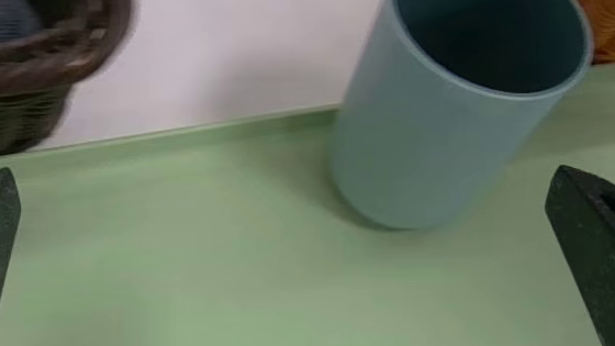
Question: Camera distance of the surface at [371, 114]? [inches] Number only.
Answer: 10.6

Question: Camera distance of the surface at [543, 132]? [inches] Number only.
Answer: 14.6

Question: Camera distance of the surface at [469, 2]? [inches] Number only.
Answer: 11.3

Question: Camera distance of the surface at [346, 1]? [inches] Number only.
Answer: 15.6

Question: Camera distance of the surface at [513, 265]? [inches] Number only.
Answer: 12.8

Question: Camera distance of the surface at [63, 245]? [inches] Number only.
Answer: 11.2

